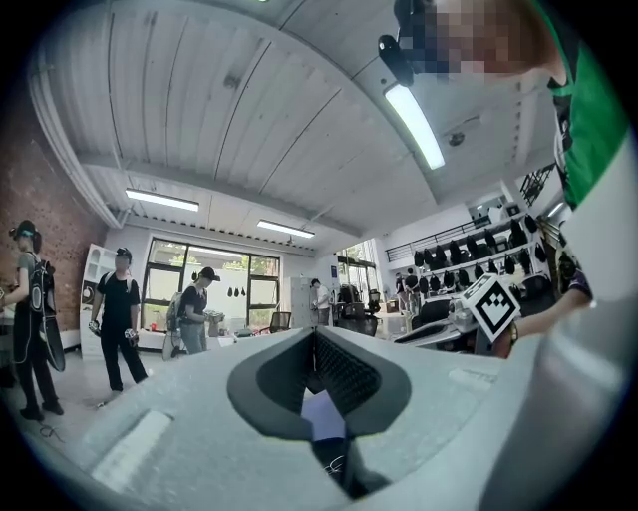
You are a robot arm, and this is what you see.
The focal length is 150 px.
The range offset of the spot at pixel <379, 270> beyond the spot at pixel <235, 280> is 1.9 metres.
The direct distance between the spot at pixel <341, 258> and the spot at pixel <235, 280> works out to 3.6 metres.
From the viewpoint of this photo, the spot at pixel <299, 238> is 4.3 metres away.
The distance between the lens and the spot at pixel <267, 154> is 1.6 metres.
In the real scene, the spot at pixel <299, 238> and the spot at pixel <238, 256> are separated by 1.8 metres, point to point.
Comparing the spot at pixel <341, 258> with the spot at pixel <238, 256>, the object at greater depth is the spot at pixel <341, 258>.
